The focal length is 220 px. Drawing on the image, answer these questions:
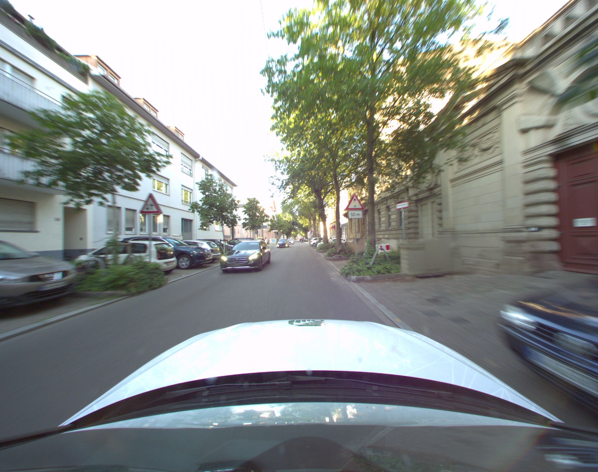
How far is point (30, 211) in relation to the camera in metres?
9.71

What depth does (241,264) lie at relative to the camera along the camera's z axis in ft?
32.8

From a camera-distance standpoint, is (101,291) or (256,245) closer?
(101,291)

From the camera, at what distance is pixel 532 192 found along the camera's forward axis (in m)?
7.76

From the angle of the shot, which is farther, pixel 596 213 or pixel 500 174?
pixel 500 174

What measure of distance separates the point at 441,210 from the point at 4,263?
53.9 ft

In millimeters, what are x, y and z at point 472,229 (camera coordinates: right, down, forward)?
(7998, -255, 10572)

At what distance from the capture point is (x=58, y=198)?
10767mm

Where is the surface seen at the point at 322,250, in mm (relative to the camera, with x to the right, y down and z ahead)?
(1925, 1528, 22243)

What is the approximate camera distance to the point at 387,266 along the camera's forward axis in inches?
307

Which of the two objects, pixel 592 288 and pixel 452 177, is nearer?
pixel 592 288

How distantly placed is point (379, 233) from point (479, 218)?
42.5 ft

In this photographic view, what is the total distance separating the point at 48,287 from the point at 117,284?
154 centimetres

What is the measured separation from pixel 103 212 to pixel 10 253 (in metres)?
9.48

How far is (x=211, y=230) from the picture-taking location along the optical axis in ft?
94.5

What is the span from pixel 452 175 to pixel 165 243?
47.5 feet

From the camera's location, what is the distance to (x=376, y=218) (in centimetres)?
2403

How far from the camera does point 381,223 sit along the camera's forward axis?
22615 mm

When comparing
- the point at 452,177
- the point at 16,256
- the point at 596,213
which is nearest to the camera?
the point at 16,256

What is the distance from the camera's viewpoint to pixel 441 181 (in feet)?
41.3

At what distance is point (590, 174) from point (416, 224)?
9.47 m

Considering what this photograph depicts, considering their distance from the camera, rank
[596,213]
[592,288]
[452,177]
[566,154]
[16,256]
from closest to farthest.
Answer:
[592,288] < [16,256] < [596,213] < [566,154] < [452,177]

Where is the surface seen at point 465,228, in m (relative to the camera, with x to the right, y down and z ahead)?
(8.00, -0.30, 11.05)
